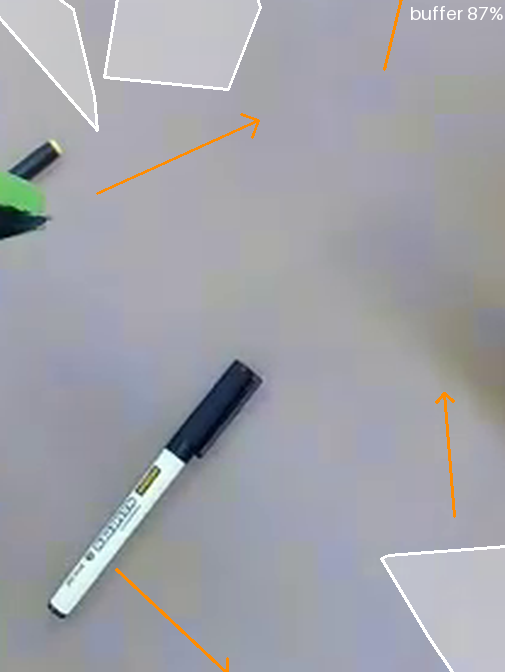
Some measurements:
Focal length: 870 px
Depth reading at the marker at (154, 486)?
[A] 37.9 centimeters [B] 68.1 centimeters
[A]
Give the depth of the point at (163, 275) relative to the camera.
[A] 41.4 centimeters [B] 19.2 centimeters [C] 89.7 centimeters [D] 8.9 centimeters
[A]
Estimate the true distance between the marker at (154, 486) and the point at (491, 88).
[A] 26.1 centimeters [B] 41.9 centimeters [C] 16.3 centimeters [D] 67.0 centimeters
[A]
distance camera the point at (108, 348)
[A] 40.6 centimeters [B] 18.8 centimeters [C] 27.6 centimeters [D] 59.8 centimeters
[A]
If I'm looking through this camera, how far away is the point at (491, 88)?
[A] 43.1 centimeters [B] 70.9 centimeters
[A]
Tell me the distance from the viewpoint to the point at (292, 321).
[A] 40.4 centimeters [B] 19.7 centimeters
[A]
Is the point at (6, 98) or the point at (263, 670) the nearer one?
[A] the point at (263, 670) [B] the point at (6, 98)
[A]
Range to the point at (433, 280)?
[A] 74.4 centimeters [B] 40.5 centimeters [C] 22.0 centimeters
[B]
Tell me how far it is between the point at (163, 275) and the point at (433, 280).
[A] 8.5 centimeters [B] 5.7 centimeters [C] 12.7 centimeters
[C]
